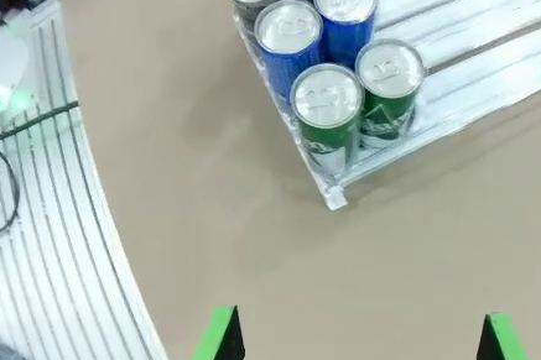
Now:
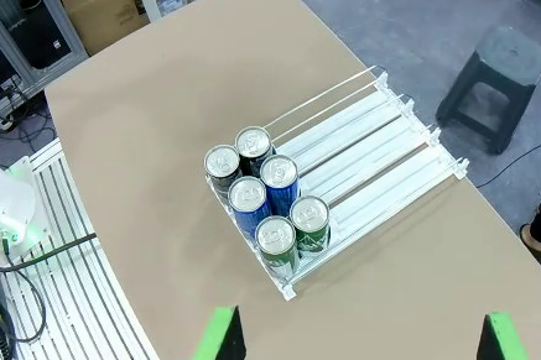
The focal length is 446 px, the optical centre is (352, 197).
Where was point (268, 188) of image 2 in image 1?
[324, 21]
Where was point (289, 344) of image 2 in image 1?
[325, 279]
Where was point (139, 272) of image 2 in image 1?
[122, 148]
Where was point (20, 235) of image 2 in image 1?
[3, 102]
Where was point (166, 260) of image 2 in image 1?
[162, 133]
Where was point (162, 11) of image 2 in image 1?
out of view
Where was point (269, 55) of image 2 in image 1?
out of view
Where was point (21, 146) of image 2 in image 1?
hidden
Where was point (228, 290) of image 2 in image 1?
[244, 184]
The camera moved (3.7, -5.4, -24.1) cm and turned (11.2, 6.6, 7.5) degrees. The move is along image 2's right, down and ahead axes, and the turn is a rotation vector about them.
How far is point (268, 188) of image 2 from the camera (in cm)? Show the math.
In image 1: (324, 21)
Lens distortion: too large to triangulate
Depth ~ 59.3 cm
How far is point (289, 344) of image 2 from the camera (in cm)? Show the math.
In image 1: (325, 279)
Lens distortion: too large to triangulate
Depth ~ 64.0 cm
